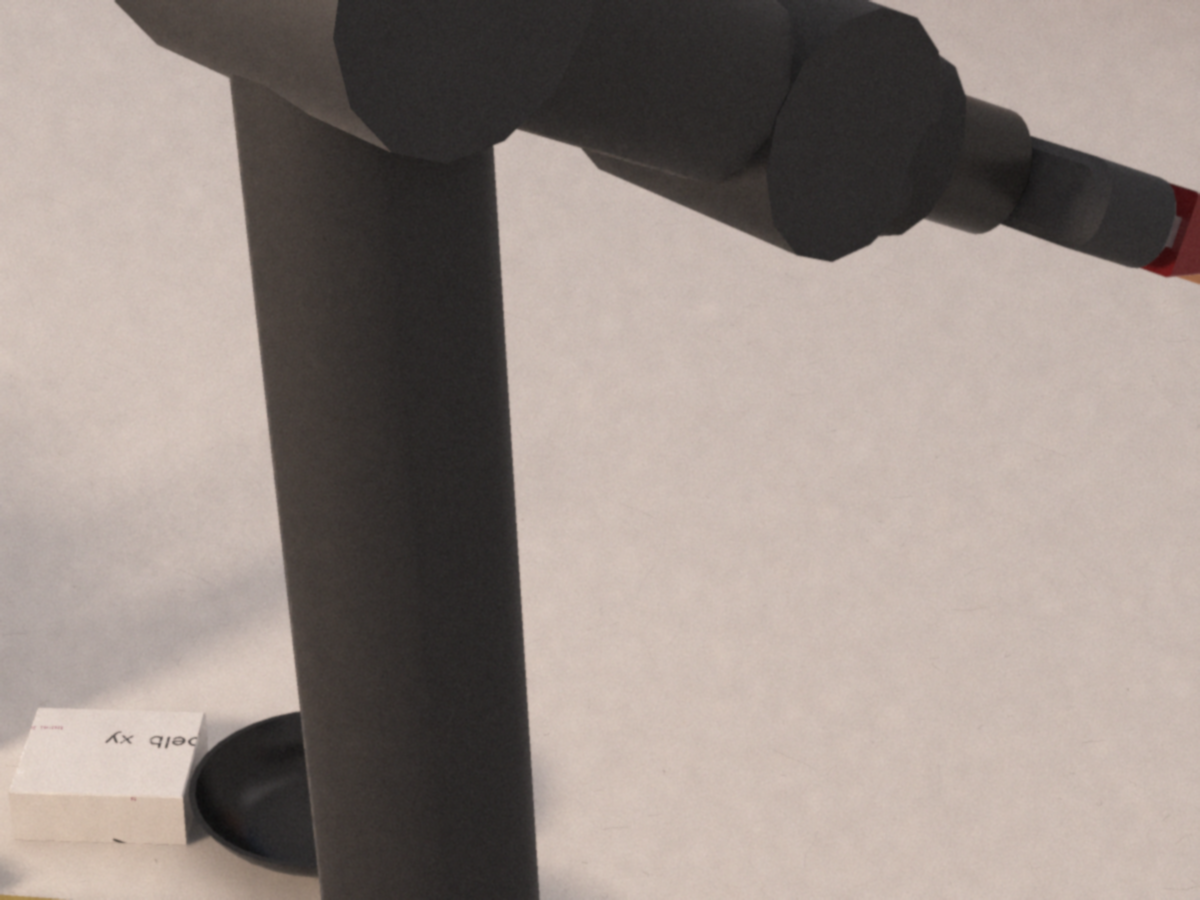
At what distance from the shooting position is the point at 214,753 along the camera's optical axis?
1.418 metres

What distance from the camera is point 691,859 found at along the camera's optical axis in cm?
139.4

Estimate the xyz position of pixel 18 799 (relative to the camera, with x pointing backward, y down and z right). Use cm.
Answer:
(-138.9, 16.2, -26.9)

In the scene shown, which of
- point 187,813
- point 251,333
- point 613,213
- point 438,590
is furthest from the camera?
point 613,213

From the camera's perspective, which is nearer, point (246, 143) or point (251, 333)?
point (246, 143)

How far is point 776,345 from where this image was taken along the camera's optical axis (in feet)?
6.048

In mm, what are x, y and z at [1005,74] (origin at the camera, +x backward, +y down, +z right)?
(-2225, -278, 301)

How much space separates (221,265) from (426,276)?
44.20 inches

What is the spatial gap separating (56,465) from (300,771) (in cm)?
34.6

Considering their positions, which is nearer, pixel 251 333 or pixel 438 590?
pixel 438 590

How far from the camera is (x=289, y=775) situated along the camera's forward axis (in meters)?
1.437

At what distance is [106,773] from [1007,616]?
0.483m

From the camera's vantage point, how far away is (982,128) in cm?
111.2

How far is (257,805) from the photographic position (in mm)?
1418

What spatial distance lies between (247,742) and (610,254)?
609mm

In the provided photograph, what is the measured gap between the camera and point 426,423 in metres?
0.853

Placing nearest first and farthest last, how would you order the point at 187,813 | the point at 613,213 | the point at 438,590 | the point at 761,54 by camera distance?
1. the point at 438,590
2. the point at 761,54
3. the point at 187,813
4. the point at 613,213

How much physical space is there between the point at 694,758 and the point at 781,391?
0.382m

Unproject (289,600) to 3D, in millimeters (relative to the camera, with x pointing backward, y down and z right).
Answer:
(-916, 46, -95)

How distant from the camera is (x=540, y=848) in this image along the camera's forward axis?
1400mm

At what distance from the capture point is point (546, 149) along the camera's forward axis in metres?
2.098

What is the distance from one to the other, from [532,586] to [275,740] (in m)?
0.209

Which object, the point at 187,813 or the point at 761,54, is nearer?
the point at 761,54
